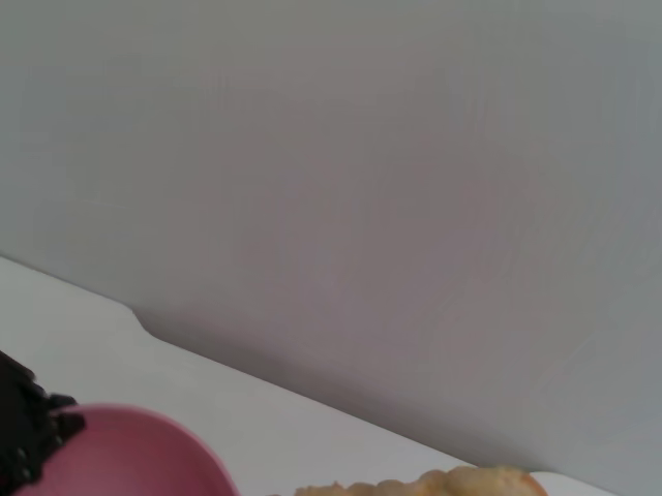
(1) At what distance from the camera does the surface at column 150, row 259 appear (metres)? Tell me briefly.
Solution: 0.54 m, roughly.
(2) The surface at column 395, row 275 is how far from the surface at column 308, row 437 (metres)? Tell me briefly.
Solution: Straight line: 0.16 m.
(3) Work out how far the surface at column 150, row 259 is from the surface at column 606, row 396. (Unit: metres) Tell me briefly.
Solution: Roughly 0.38 m in a straight line.
